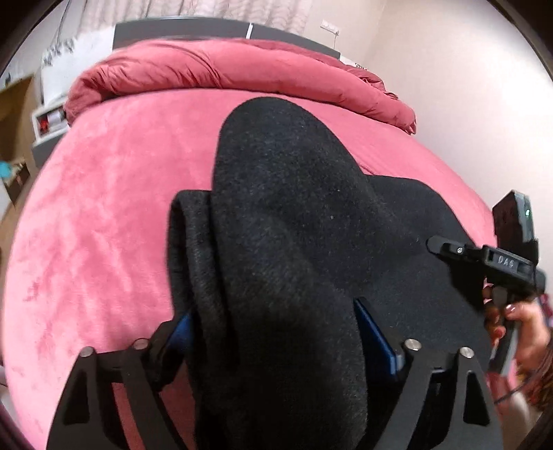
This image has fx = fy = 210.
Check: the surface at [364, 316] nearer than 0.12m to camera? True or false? true
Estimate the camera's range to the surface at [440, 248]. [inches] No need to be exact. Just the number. 7
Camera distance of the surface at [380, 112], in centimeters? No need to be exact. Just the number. 78
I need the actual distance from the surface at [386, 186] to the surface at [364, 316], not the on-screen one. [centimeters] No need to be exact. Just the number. 20
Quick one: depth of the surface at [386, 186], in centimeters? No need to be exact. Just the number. 23
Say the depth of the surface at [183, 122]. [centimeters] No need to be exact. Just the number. 27
